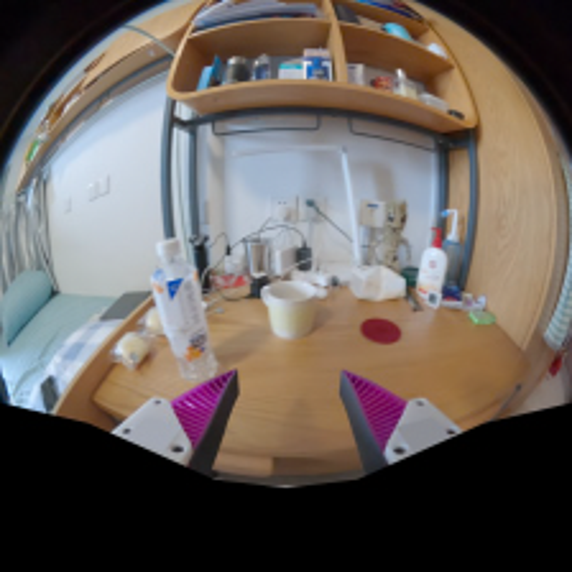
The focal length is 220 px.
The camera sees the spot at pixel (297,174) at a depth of 63.4 cm.
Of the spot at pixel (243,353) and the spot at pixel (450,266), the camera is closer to the spot at pixel (243,353).
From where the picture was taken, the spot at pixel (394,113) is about 45.0 cm away.
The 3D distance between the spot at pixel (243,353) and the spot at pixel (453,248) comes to 63.8 cm.
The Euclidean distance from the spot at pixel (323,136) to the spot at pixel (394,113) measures 25.1 cm.
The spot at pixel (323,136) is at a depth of 58.2 cm.
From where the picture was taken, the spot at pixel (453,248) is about 52.5 cm away.
